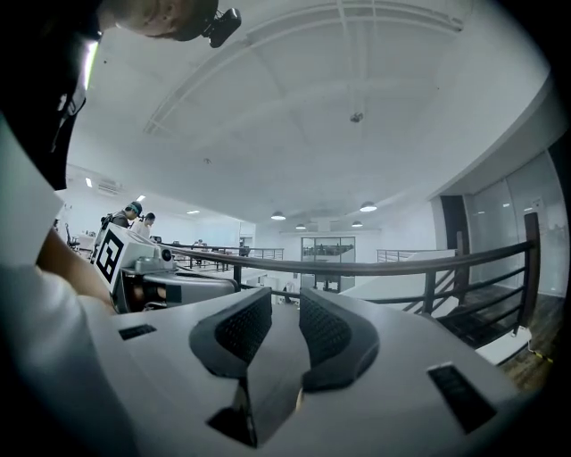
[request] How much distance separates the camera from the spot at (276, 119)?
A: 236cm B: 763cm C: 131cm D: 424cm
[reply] A
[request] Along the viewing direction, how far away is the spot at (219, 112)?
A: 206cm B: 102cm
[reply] A
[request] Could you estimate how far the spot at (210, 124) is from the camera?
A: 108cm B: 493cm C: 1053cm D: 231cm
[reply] D
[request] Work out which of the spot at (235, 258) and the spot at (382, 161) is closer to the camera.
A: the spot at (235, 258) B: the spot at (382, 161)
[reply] A
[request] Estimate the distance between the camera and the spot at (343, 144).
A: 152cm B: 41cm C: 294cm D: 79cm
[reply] C
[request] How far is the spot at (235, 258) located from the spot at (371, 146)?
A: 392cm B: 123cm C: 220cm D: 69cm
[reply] A
